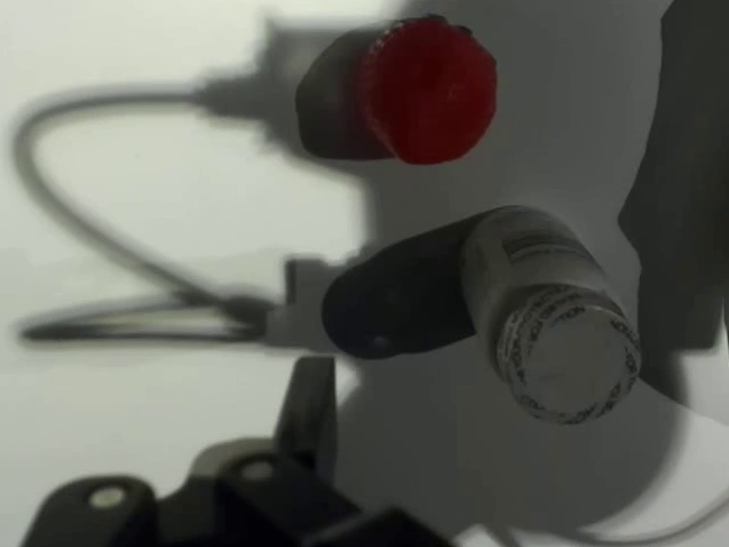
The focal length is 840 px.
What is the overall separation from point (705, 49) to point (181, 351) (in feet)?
0.740

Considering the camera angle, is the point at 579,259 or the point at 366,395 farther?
the point at 366,395

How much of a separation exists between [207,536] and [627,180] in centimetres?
24.1

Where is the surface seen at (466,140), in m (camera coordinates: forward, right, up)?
(0.260, 0.032, 0.041)

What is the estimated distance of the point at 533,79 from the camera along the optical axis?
0.962ft

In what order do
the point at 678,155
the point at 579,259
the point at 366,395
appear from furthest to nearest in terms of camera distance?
the point at 366,395 > the point at 678,155 > the point at 579,259

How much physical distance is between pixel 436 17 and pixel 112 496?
217mm

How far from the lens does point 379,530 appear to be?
3.74 inches

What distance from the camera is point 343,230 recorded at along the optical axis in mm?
315

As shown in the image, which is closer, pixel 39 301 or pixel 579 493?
pixel 39 301

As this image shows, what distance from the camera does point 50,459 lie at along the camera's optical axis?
1.163ft

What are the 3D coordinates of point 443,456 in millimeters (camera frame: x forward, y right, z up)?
(360, 34, -79)

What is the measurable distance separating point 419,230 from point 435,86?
0.078m

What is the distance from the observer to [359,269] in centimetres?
32.2

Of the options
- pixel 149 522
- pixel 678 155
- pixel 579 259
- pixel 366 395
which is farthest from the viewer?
pixel 366 395

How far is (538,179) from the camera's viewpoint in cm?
30.8

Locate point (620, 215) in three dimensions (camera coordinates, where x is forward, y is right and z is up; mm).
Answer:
(315, 98, 22)

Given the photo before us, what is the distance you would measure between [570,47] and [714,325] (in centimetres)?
13.2

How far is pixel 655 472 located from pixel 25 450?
0.269 metres

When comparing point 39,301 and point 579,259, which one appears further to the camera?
point 39,301

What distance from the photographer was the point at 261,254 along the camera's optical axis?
31.8 cm

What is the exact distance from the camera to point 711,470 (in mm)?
368

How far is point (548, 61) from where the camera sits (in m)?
0.291
